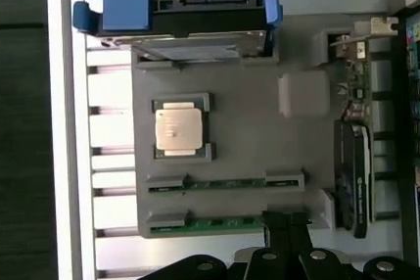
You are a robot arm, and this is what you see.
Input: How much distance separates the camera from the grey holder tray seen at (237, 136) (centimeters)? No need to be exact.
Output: 37
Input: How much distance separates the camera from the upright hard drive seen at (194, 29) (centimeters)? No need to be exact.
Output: 23
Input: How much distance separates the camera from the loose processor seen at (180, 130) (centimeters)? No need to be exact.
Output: 36
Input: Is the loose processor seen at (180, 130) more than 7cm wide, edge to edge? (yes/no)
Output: no
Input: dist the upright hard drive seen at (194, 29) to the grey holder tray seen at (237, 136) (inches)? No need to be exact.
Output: 7
